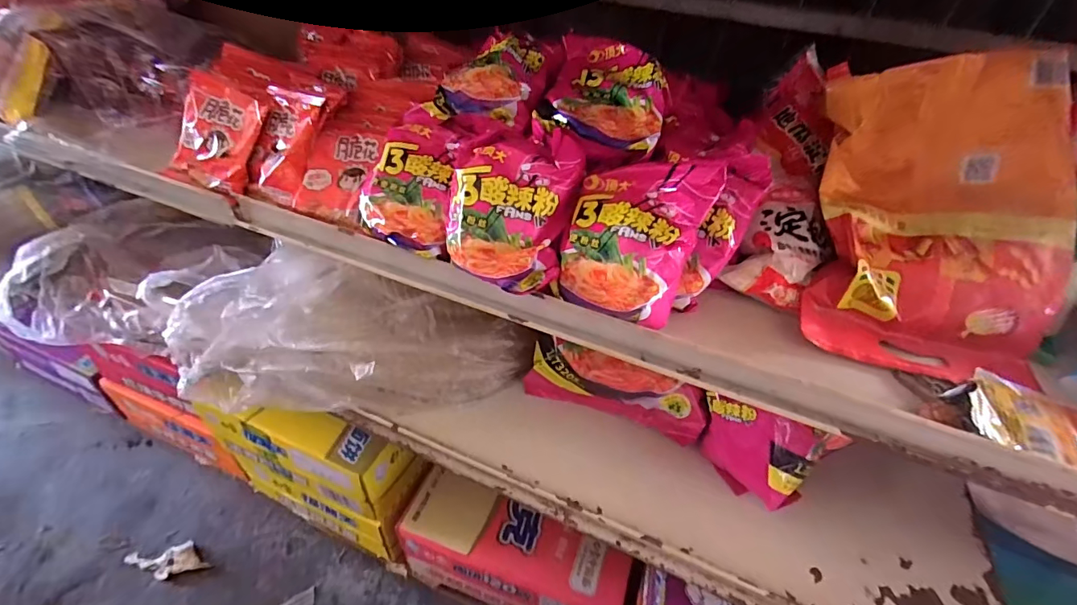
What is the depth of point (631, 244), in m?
0.382
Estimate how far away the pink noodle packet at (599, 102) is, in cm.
46.4
